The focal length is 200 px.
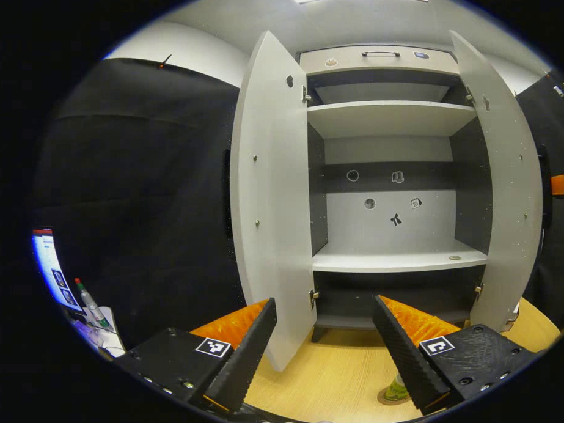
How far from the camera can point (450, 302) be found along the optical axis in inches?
14.31

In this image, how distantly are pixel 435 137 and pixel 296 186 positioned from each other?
1.837 feet

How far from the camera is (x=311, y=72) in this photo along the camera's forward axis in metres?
0.423

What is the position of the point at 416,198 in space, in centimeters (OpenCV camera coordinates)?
(44.1, -5.1, 53.4)

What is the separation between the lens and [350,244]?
0.626 meters

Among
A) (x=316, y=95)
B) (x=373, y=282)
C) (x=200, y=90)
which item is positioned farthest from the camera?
(x=200, y=90)

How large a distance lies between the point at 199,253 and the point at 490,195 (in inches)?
43.16

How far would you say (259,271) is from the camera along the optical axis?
252 mm

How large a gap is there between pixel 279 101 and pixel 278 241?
0.281m

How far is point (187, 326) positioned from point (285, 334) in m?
0.782

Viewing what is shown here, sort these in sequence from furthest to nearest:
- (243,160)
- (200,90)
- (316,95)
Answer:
1. (200,90)
2. (316,95)
3. (243,160)

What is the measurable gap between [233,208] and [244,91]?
0.182 meters

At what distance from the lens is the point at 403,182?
54.9 cm

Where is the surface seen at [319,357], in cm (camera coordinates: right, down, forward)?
(7.6, 47.8, 40.6)

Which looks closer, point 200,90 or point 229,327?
point 229,327

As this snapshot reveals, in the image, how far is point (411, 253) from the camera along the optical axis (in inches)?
17.11

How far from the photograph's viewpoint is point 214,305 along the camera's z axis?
34.36 inches

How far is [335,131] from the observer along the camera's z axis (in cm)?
57.2

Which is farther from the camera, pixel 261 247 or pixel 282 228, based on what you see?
pixel 282 228

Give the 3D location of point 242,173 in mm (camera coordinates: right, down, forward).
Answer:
(-50, -51, 231)

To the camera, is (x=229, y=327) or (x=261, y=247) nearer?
(x=229, y=327)

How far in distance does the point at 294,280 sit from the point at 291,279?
0.050ft

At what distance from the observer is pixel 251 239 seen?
0.797ft
